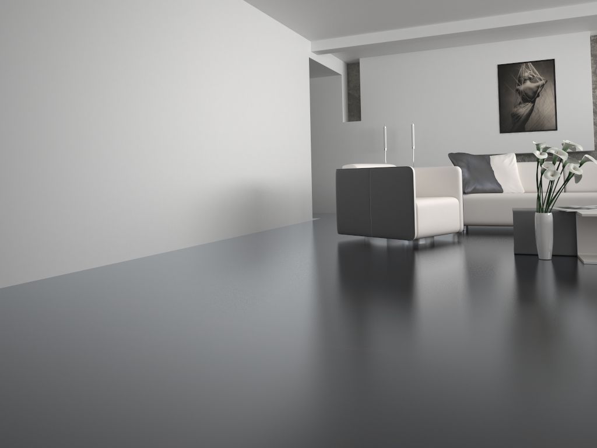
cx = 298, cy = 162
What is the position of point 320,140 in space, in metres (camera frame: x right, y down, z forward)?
(0.36, -0.36, 8.56)

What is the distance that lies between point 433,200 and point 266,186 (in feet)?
6.91

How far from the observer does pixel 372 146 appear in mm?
8192

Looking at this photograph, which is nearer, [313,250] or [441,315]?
[441,315]

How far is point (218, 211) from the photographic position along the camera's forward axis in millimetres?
4922

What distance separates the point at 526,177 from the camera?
5590 millimetres

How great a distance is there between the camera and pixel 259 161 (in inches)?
225

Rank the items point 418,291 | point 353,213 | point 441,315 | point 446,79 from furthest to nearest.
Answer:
1. point 446,79
2. point 353,213
3. point 418,291
4. point 441,315

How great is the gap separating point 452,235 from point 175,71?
2981mm

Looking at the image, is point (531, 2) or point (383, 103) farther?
point (383, 103)

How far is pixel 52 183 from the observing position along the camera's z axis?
3.21 metres

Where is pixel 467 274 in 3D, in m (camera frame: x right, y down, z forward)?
(0.98, 0.65, 2.98)

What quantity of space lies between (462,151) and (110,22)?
5.52 m

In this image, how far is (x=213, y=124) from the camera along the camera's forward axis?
16.0 feet

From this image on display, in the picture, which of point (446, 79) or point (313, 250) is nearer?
point (313, 250)

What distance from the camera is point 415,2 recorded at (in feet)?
18.6

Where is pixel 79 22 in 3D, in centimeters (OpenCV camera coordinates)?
(-147, -94, 345)

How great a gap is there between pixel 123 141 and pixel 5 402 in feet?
8.57

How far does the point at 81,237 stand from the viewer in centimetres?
340

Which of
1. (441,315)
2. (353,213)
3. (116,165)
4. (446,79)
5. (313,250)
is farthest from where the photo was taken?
(446,79)

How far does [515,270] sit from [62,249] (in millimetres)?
2804

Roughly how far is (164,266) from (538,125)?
19.1ft

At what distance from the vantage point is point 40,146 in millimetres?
3140
